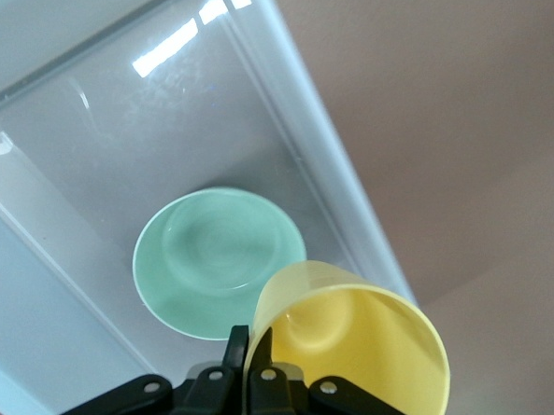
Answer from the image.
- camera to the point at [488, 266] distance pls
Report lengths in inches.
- Along the camera's viewing axis, the point at [488, 266] is 13.7 in out.
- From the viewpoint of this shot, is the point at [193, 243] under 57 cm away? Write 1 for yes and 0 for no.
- 1
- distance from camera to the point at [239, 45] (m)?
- The estimated depth of the point at [239, 45] from the camera is 0.250 m.
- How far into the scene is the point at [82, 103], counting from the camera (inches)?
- Looking through the camera, the point at [82, 103] is about 9.8 in away.
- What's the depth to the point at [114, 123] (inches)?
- From where the picture was taken, the point at [114, 123] is about 10.1 in away.
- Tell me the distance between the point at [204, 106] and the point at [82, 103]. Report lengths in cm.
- From the point at [204, 106] to the point at [82, 103] it is 8.3 cm.
